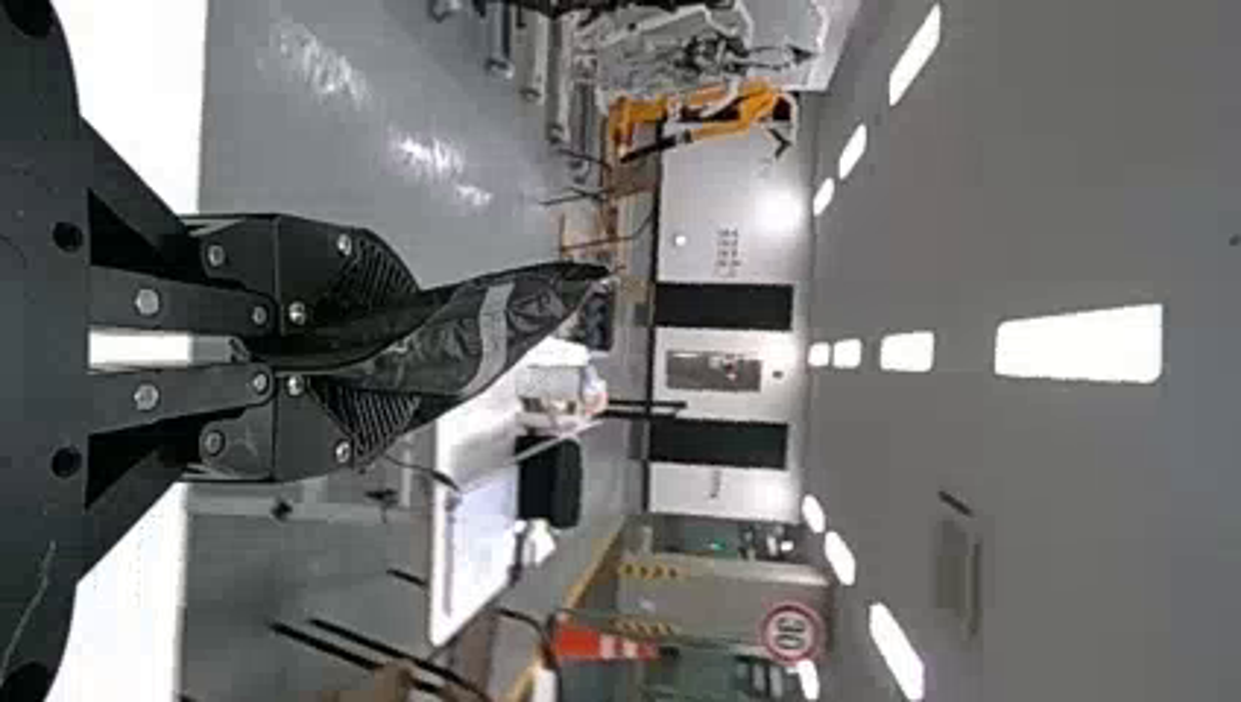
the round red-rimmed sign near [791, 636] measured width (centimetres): 44.2
